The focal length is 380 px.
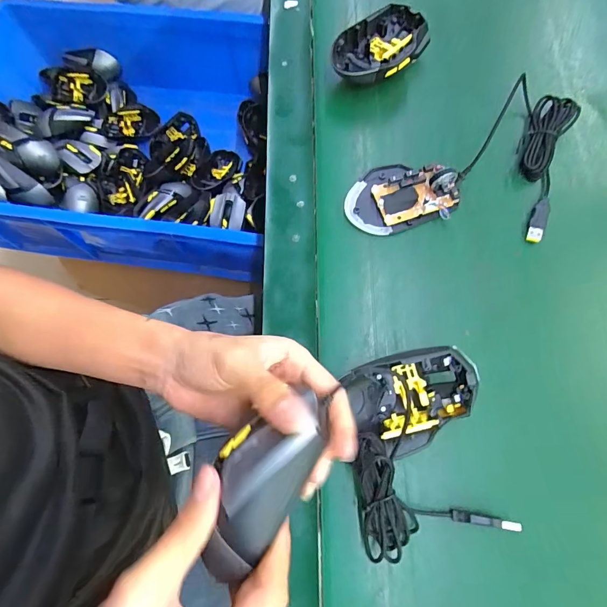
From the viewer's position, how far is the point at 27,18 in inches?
30.47

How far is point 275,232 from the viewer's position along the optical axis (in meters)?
0.383

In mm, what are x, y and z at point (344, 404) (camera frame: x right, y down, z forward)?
(25, 62, 235)

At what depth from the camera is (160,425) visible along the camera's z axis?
379 mm

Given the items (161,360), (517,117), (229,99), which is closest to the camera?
(161,360)

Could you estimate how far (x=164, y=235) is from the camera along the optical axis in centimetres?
58.3

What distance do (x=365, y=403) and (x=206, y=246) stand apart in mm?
398

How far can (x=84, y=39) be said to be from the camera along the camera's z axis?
2.580 ft

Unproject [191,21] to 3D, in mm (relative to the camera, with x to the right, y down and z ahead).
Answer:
(-202, -511, 695)

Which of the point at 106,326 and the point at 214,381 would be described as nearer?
the point at 214,381

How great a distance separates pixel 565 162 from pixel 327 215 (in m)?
0.242

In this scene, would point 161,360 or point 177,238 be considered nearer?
point 161,360

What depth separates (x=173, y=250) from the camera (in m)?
0.699

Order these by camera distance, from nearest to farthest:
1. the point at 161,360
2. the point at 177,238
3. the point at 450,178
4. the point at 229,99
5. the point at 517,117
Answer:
1. the point at 161,360
2. the point at 450,178
3. the point at 517,117
4. the point at 177,238
5. the point at 229,99

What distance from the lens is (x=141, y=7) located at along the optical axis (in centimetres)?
70.4

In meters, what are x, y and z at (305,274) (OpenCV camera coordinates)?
(0.002, -0.029, 0.373)

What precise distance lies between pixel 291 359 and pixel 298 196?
0.201m

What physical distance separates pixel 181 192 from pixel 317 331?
18.19 inches

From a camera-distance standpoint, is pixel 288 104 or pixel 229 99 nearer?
pixel 288 104

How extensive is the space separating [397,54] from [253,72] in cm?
48.1

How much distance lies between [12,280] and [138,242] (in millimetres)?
370

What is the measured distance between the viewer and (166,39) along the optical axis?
745 millimetres

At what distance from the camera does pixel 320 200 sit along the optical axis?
15.41 inches
